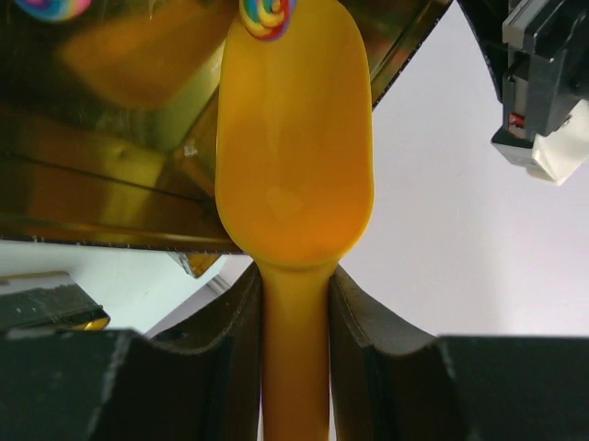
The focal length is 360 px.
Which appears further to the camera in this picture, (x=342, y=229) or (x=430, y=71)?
(x=430, y=71)

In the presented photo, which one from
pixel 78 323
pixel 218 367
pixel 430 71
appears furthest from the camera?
pixel 430 71

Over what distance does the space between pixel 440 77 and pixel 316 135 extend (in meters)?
0.397

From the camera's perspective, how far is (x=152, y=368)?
0.129 feet

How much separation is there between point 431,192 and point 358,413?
477 millimetres

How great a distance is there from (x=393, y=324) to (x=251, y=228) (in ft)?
0.175

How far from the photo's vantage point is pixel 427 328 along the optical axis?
599mm

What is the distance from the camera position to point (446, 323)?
576 millimetres

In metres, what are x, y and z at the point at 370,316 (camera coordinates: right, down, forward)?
(0.017, 0.022, 0.085)

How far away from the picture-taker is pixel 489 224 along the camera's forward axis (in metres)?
0.482

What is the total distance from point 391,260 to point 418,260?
1.71 inches

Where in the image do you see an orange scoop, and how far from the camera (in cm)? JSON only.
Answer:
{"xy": [294, 156], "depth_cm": 11.5}

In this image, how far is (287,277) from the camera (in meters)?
0.113

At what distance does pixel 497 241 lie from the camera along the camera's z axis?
0.485m

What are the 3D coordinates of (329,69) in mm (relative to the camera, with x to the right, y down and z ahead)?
(10, -50, 116)

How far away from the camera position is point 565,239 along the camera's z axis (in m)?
0.441

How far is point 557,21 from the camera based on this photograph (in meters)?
0.135

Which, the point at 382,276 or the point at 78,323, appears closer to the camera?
the point at 78,323
